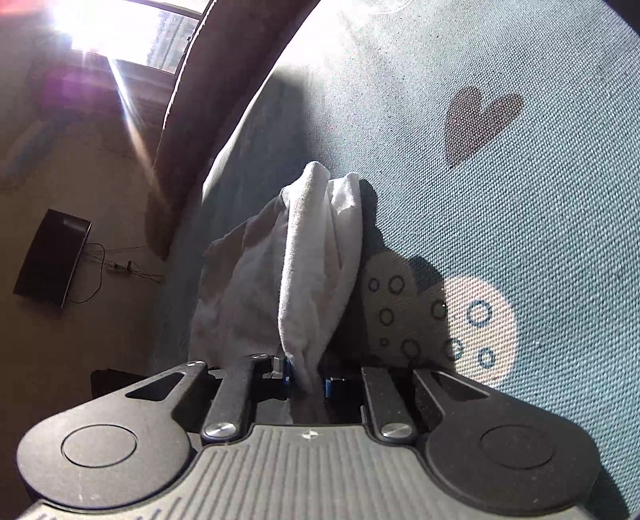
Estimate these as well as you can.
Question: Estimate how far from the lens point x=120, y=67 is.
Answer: From where the picture was taken, point x=120, y=67 is about 196.5 centimeters away.

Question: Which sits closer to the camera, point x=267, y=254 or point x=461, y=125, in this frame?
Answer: Checking point x=267, y=254 against point x=461, y=125, the one with less depth is point x=461, y=125.

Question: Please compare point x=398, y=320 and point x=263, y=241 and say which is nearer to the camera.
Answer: Of the two, point x=398, y=320 and point x=263, y=241, the one nearest the camera is point x=398, y=320.

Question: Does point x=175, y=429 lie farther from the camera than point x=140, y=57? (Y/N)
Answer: N.

